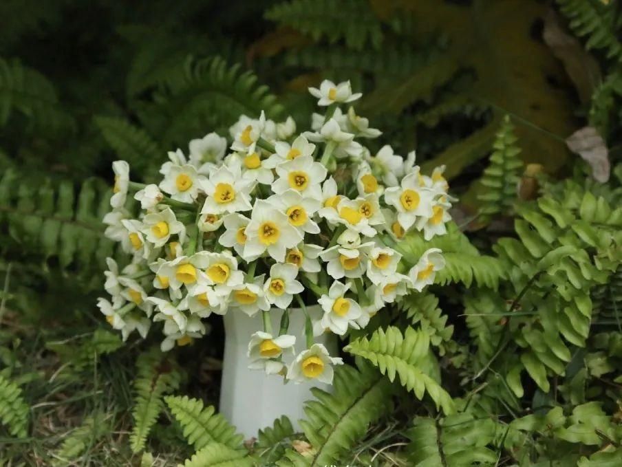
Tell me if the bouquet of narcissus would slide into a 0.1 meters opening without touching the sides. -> no
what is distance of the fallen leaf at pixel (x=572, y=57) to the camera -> The camera is 0.829 meters from the fallen leaf at pixel (x=572, y=57).
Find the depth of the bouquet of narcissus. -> The bouquet of narcissus sits about 0.633 meters away.
